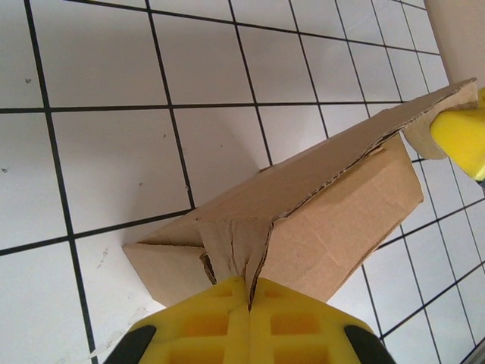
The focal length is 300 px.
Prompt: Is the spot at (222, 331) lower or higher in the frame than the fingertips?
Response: lower

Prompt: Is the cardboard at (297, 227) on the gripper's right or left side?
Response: right

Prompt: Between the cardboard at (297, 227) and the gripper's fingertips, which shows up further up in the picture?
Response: the cardboard at (297, 227)

